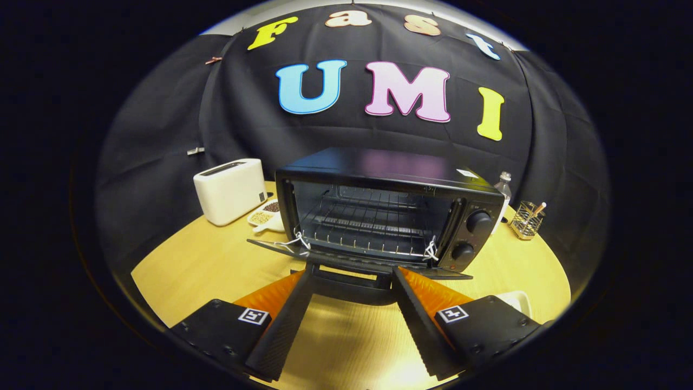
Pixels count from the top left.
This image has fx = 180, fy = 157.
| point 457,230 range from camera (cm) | 21 |
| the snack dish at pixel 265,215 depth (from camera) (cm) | 45 |
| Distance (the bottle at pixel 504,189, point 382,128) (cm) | 52 |
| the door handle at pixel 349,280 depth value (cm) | 15 |
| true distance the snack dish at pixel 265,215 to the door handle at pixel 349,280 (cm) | 38 |
